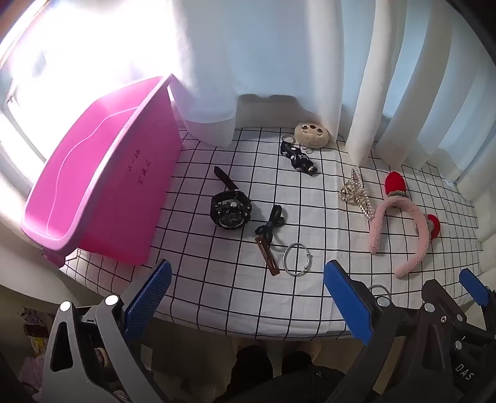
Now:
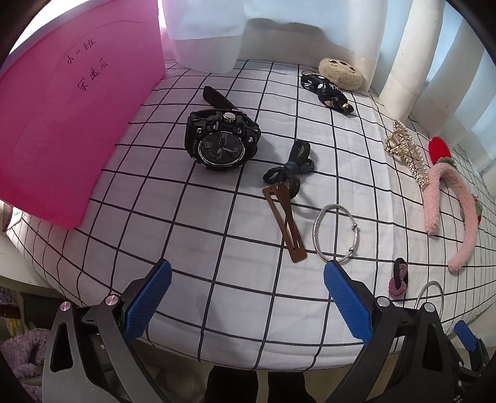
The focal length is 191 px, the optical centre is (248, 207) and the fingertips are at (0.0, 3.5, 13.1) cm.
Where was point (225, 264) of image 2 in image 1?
[237, 278]
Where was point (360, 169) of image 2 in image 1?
[316, 217]
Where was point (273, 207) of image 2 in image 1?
[260, 248]
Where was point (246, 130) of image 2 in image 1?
[243, 210]
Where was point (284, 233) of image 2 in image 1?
[267, 261]
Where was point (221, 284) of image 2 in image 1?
[236, 288]
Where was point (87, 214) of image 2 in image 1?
[150, 255]
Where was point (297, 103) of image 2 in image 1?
[276, 172]
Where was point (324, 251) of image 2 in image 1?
[289, 269]
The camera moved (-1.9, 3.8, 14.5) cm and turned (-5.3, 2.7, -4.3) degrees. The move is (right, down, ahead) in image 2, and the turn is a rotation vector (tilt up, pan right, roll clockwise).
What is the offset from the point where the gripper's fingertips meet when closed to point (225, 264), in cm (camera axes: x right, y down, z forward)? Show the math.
Match in image 1: (237, 278)
Lens distortion: small
With the camera's turn undone = (237, 278) rotated by (5.3, -2.7, 4.3) degrees = (224, 257)
Shift in y = 257 - 264 = -7 px, too small to triangulate
Estimated depth ≈ 14.2 cm
Right of the camera ≈ -1.8 cm
Down from the camera ≈ 4.4 cm
From the fingertips = (right, down, depth) - fingertips = (-1.8, 4.4, 14.2) - (0.0, 3.5, 13.1) = (-1.8, 0.9, 1.1) cm
Would closing now pinch that exact spot? maybe
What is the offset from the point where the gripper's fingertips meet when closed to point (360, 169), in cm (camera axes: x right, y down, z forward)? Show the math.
Match in image 1: (316, 217)
Lens distortion: too large to triangulate
Estimated depth ≈ 17.9 cm
Right of the camera ≈ 12.2 cm
Down from the camera ≈ -4.2 cm
From the fingertips = (right, down, depth) - fingertips = (12.2, -4.2, 17.9) - (0.0, 3.5, 13.1) = (12.2, -7.7, 4.8) cm
Would closing now pinch that exact spot? no
